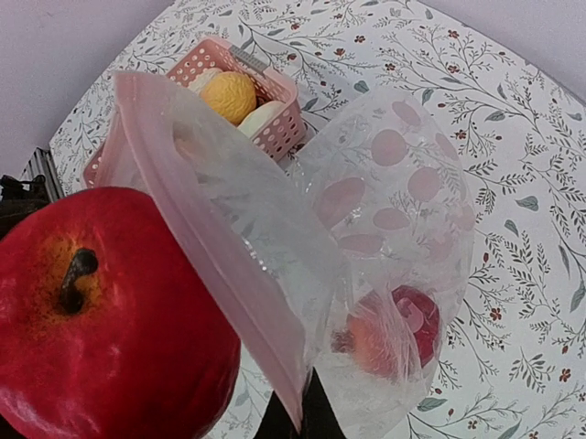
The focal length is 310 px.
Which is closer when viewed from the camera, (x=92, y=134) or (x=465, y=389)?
(x=465, y=389)

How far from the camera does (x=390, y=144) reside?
34.1 cm

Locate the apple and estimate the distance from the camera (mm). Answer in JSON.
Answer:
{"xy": [101, 320], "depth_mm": 44}

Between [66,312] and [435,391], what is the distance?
343mm

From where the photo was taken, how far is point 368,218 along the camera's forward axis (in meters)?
0.32

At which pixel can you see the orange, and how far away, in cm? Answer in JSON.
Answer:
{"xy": [229, 93], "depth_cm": 36.1}

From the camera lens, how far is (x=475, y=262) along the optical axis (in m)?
0.30

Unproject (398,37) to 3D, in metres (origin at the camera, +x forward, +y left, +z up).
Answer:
(0.394, -0.156, 0.268)

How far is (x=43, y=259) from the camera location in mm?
50

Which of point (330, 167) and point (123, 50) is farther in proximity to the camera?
point (123, 50)

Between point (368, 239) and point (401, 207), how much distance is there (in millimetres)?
51

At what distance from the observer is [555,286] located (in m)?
0.26

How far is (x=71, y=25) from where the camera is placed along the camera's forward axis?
0.50 metres

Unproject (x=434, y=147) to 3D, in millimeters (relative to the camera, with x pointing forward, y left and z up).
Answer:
(333, -164, 82)

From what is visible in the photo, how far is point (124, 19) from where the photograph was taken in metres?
0.58

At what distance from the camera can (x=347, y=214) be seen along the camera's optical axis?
0.32 m

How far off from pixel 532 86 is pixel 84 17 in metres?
0.89

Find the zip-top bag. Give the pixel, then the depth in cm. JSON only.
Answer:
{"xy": [394, 210], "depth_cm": 31.6}

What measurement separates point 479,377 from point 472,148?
26.2 centimetres

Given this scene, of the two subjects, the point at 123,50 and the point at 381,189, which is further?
the point at 123,50
